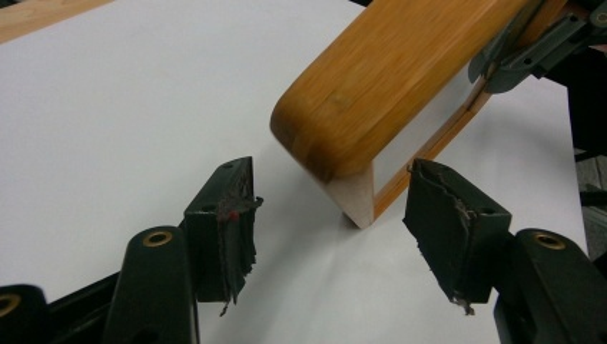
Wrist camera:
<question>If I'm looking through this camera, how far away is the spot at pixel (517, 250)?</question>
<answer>3 in</answer>
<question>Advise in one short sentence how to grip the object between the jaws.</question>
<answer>Close the jaws gently on opposite sides of its rounded wooden end, keeping it level.</answer>
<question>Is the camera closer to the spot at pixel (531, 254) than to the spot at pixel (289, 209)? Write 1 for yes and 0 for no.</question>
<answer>1</answer>
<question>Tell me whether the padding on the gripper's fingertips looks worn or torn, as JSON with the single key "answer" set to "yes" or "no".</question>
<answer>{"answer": "yes"}</answer>
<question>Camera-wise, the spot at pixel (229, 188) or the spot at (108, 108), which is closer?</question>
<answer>the spot at pixel (229, 188)</answer>
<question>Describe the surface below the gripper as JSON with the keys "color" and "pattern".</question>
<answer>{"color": "white", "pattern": "plain"}</answer>
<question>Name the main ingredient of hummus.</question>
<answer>Chickpeas</answer>
